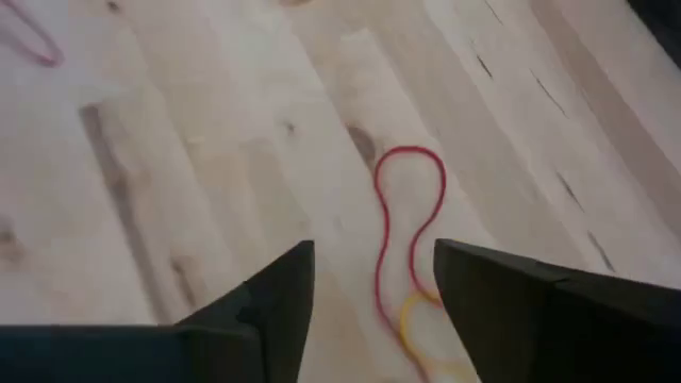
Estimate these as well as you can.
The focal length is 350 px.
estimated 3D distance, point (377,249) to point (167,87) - 0.15 meters
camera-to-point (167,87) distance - 0.20 meters
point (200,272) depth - 0.17 meters
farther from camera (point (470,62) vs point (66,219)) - Point (470,62)
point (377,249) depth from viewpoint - 0.19 meters
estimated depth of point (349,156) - 0.20 meters
